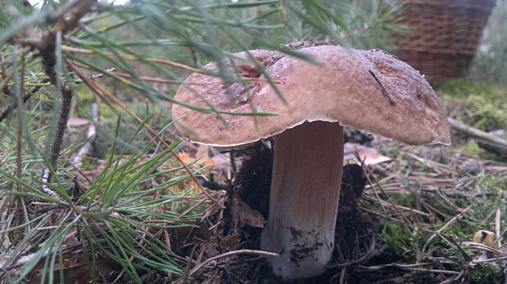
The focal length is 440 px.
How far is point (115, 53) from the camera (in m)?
0.139
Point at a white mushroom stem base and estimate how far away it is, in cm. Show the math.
Position in the image: (303, 198)
Edges: (293, 278), (315, 122)
Size in pixels = √((315 - 293)² + (278 - 122)²) = 158 px
True size ≈ 8.7 cm
Distance = focal length × true size / size in pixels = 440 × 8.7 / 158 = 24.2 cm
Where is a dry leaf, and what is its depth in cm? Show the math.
Position in the image: (246, 214)
Edges: (232, 203), (263, 227)
Size in pixels = √((263 - 232)² + (227 - 203)²) = 39 px
True size ≈ 2.2 cm
Distance = focal length × true size / size in pixels = 440 × 2.2 / 39 = 24.8 cm
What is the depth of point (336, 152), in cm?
24.0
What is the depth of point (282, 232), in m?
0.249
